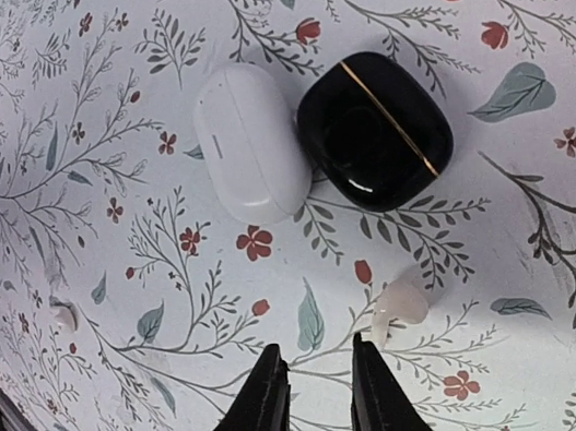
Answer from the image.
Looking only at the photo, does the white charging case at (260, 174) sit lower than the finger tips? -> No
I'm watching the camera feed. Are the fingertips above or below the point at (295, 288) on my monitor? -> Below
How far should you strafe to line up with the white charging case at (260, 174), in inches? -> Left by 0.8 in
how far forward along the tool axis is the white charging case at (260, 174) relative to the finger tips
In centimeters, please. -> 5.5 cm
